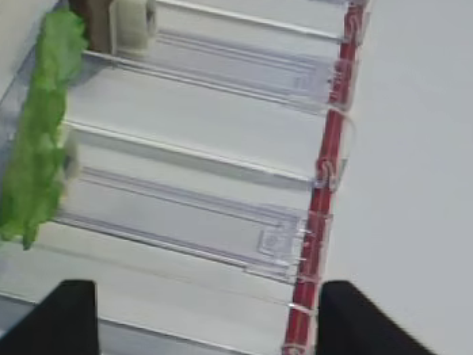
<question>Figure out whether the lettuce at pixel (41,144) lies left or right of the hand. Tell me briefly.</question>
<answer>Left, as far as I can tell.</answer>
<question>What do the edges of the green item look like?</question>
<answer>Its edges look uneven and ruffled, like a leaf.</answer>
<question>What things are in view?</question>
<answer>In view are a leafy green item, clear plastic bars or channels, a red strip, a white surface, and black gripper fingers.</answer>
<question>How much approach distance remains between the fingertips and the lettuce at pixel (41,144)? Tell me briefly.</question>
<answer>Approximately 129 mm.</answer>
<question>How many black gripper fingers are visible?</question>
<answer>Two black gripper fingers are visible.</answer>
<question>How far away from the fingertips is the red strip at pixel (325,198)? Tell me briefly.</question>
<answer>I estimate 238 mm.</answer>
